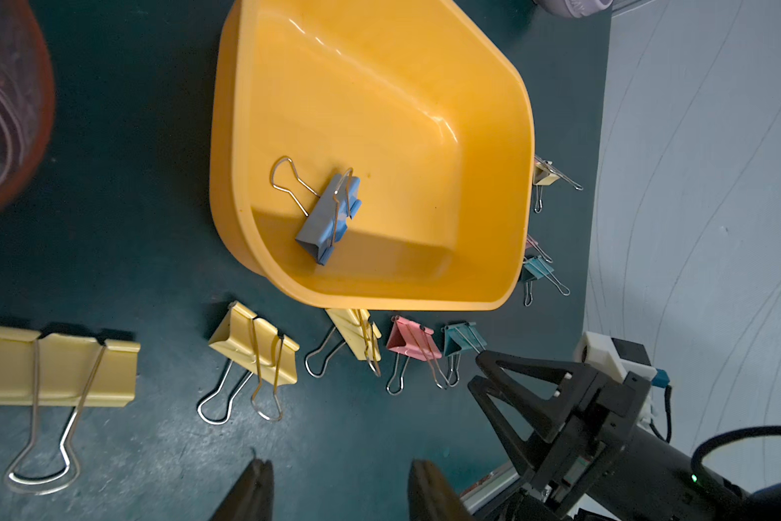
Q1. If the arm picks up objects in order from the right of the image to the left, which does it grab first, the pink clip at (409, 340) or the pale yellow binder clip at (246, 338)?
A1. the pink clip

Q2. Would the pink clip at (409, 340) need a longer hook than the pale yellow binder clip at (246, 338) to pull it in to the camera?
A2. yes

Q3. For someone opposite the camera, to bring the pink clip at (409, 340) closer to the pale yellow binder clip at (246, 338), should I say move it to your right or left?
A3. right

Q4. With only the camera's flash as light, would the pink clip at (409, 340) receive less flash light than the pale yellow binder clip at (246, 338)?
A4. yes

